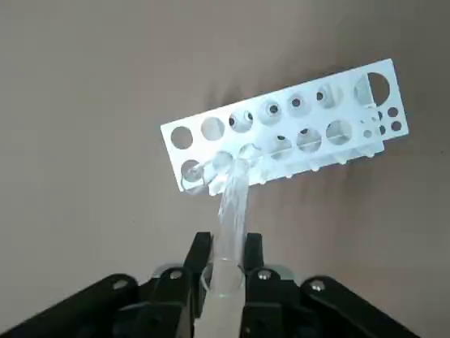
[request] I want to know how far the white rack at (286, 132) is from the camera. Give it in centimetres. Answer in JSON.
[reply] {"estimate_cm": 29.1}
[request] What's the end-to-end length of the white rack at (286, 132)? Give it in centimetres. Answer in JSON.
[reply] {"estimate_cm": 22.1}
